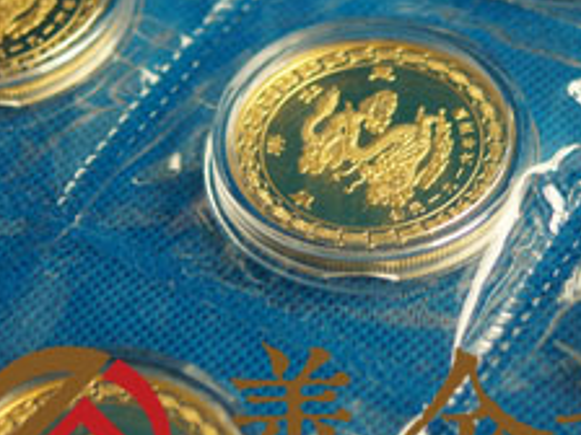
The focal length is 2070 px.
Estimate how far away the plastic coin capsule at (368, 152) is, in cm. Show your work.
Opposite edges: (204, 148), (533, 148)
Actual size ≈ 4.5 cm
Size in the image = 533 - 204 = 329 px
Distance from the camera = focal length × actual size / size in the image = 2070 × 4.5 / 329 = 28.3 cm
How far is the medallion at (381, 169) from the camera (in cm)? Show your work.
Opposite edges: (204, 153), (519, 153)
Actual size ≈ 4.3 cm
Size in the image = 519 - 204 = 315 px
Distance from the camera = focal length × actual size / size in the image = 2070 × 4.3 / 315 = 28.3 cm
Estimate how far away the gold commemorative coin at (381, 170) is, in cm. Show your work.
Opposite edges: (203, 154), (519, 154)
Actual size ≈ 4.3 cm
Size in the image = 519 - 203 = 316 px
Distance from the camera = focal length × actual size / size in the image = 2070 × 4.3 / 316 = 28.2 cm
